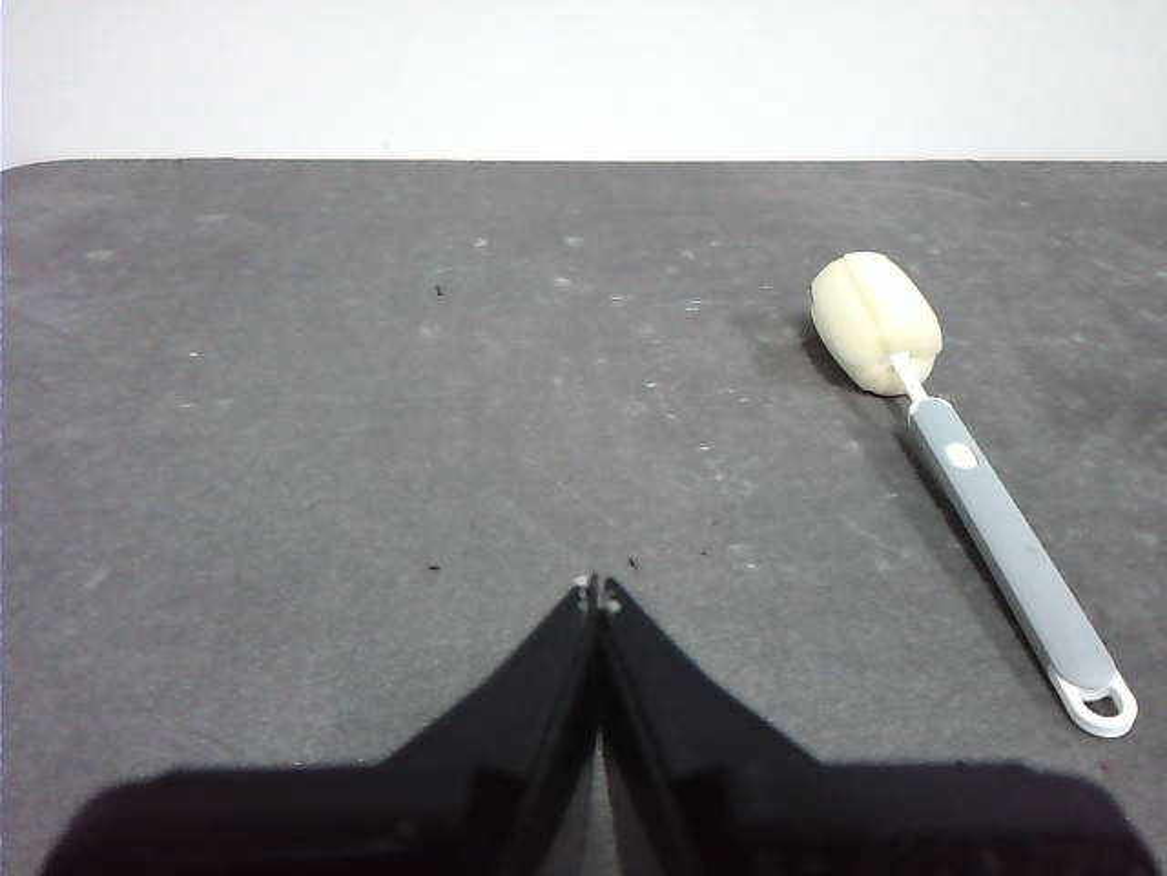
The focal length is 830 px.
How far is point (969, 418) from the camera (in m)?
0.410
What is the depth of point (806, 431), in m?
0.393
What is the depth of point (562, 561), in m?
0.310
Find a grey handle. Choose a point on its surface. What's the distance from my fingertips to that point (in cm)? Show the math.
Where the fingertips would meet: pixel (596, 606), depth ≈ 13.3 cm
Grey handle: pixel (1063, 637), depth ≈ 27.0 cm
Forward = object depth − fingertip depth = 27.0 − 13.3 = 13.7 cm
Right of the fingertips ≈ 15.1 cm
Down from the fingertips ≈ 3.7 cm
Total distance = √(forward² + right² + down²) = √(13.7² + 15.1² + 3.7²) = 20.7 cm
